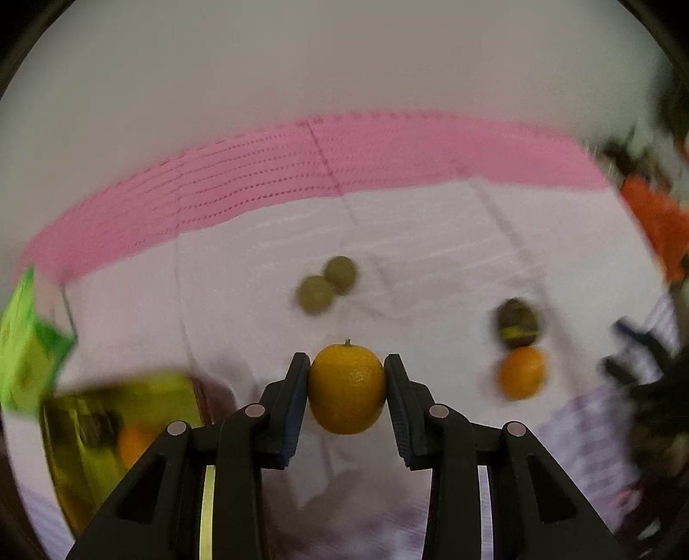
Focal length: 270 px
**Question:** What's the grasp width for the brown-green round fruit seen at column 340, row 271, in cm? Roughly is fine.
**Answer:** About 2 cm, judging by the image.

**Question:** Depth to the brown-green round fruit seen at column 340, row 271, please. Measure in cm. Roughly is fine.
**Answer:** Somewhere near 18 cm.

